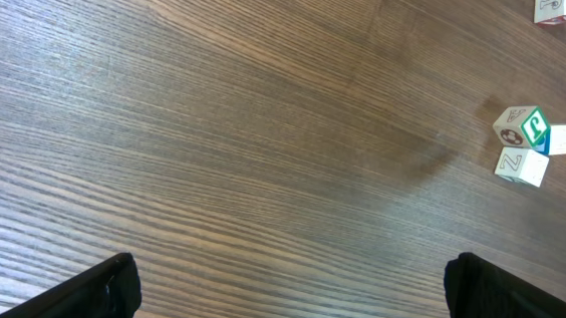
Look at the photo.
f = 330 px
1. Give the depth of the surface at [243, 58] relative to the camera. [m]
0.250 m, roughly.
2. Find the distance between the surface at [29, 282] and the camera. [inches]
Somewhere near 9.0 in.
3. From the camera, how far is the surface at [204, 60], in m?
I'd estimate 0.243 m.
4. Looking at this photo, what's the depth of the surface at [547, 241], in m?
It's roughly 0.358 m from the lens.
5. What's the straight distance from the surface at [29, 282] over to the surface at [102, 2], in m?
~0.197 m
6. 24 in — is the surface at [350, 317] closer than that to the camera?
Yes
